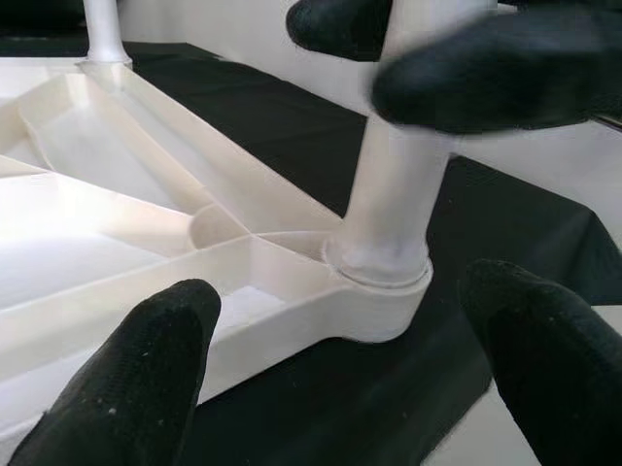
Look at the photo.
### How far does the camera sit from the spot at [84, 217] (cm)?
21.6

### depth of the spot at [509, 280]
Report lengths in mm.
84

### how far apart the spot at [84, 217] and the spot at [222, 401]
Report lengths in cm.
13.1

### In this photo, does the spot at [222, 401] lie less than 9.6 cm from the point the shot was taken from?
No

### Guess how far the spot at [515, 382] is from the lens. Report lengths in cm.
7.7

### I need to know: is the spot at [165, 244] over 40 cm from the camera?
No

